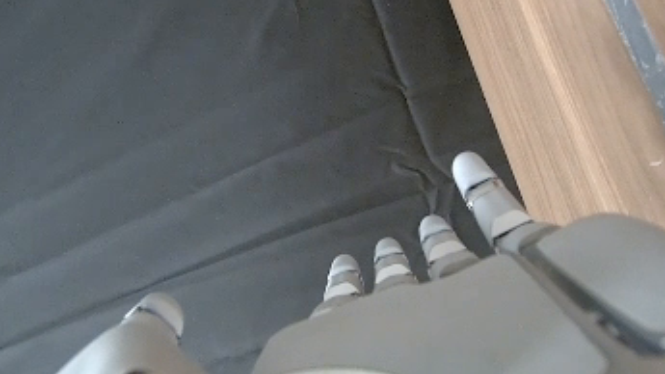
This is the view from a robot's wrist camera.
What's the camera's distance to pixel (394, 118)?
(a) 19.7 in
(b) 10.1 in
(a)
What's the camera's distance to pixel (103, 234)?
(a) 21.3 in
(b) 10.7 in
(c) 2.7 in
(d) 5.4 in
(a)
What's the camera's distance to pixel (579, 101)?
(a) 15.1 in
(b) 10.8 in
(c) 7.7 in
(b)
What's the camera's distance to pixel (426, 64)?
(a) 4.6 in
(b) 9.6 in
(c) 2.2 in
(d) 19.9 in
(d)
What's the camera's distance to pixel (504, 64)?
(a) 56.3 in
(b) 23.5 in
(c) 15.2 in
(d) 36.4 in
(c)
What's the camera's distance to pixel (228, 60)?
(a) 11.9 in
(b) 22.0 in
(b)
